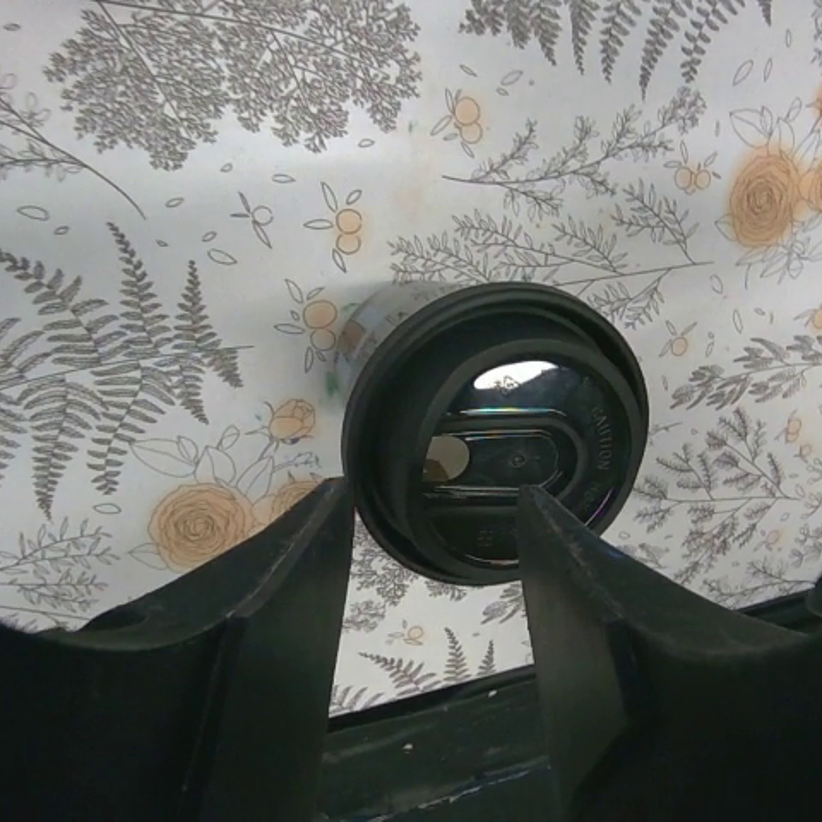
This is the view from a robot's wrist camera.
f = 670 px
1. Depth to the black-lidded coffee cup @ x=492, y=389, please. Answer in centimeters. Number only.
16.6
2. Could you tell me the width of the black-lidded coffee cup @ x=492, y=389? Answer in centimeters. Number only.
8.3
